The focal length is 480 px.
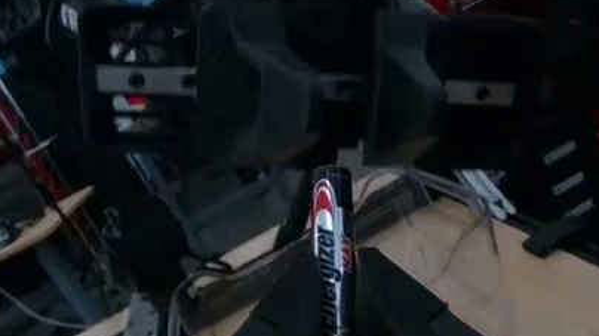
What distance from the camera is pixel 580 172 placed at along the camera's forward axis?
2.070 feet

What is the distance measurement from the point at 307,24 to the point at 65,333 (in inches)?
124.46

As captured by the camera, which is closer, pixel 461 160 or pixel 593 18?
pixel 461 160

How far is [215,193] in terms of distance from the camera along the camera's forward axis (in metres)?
3.324

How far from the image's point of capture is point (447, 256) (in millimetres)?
487

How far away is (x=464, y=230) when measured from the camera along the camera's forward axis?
519 mm

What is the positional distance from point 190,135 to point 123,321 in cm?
54.9

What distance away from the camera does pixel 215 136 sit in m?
0.176

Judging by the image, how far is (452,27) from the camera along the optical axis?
0.190 m

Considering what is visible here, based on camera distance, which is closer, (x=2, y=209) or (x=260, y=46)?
(x=260, y=46)

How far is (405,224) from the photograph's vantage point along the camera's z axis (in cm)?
58.3

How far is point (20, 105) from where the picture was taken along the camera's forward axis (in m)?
3.314

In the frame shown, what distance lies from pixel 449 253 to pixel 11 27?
46.0 cm

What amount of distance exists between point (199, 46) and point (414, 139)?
0.272 feet

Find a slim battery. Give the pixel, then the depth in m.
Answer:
(331, 253), 0.101 m

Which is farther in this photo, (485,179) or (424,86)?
(485,179)

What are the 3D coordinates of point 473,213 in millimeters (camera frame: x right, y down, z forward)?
(192, 51, 538)

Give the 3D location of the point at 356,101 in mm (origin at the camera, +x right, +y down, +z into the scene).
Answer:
(22, -26, 190)
